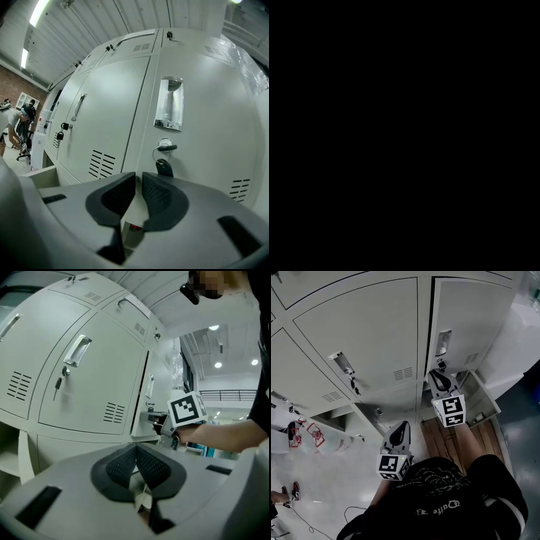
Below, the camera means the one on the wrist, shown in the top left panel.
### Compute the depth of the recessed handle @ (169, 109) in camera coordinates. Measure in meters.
~0.126 meters.

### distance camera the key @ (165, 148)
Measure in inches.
~4.3 inches.

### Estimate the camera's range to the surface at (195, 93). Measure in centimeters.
~11.9 centimeters.

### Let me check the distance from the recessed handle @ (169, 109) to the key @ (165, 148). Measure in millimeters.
~68 millimeters.

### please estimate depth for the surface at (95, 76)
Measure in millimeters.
~260 millimeters.

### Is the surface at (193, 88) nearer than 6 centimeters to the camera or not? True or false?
False.

